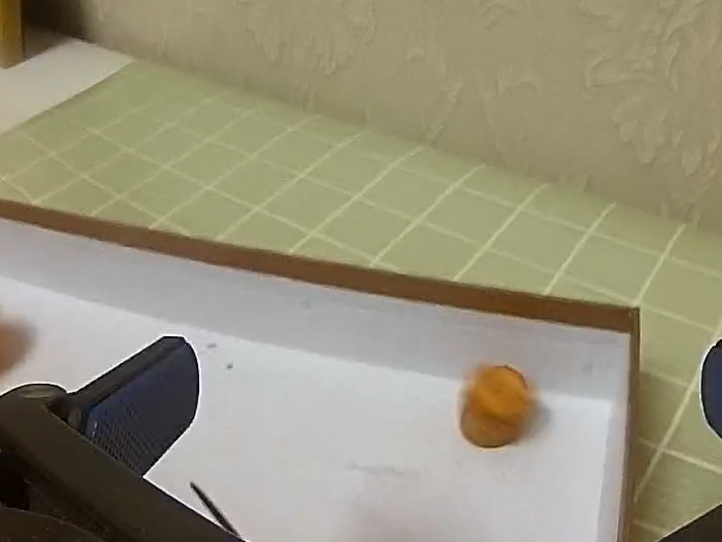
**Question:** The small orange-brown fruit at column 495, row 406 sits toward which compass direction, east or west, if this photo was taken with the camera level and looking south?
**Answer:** west

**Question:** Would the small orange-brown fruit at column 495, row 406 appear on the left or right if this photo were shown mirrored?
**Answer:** left

